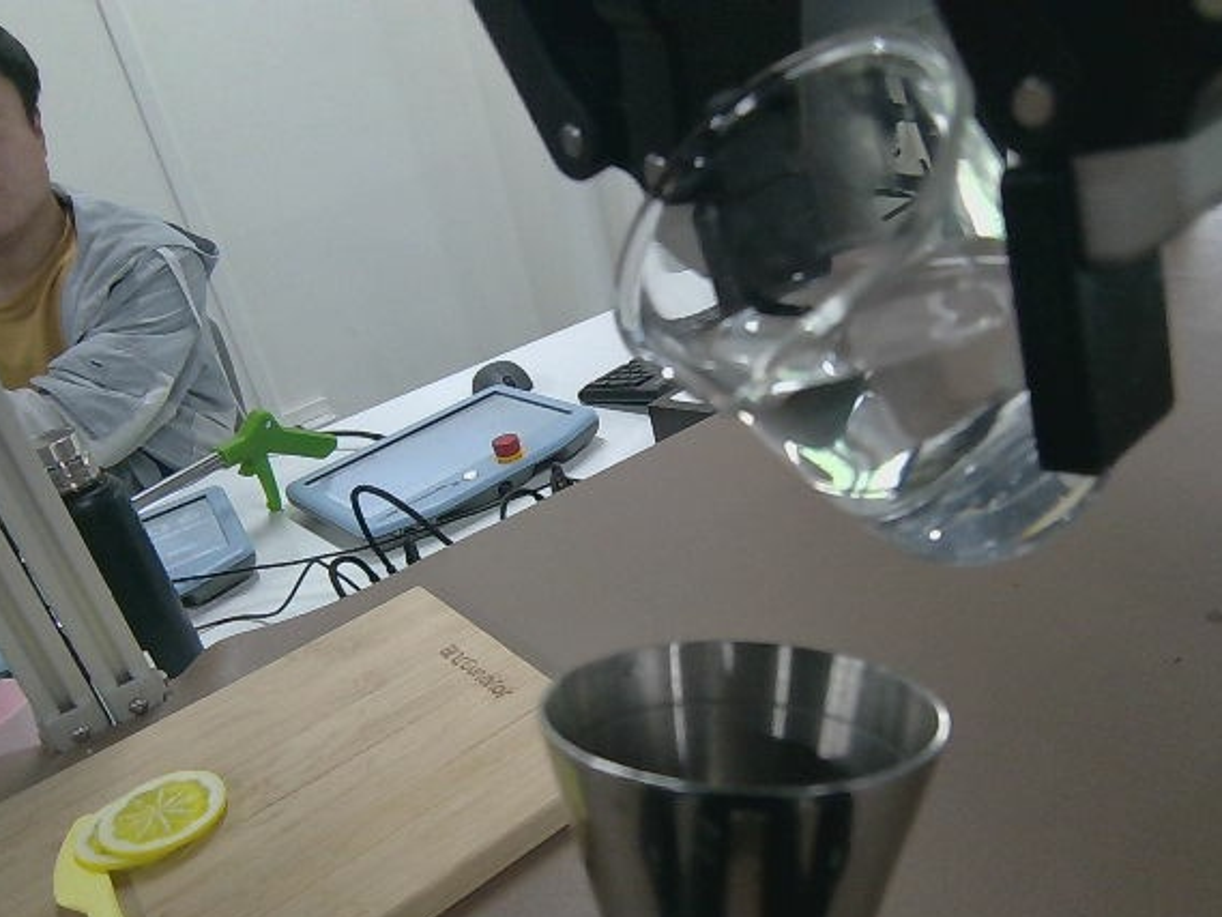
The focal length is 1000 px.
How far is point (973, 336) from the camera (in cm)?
13.2
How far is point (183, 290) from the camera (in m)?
1.25
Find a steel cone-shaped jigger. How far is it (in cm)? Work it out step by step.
Location: (757, 860)
Edge pixels: (578, 836), (903, 836)
Span in pixels = 903 − 578 = 325 px
Actual span ≈ 3.5 cm
Depth = focal length × actual span / span in pixels = 1000 × 3.5 / 325 = 10.8 cm
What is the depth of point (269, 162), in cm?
238.6
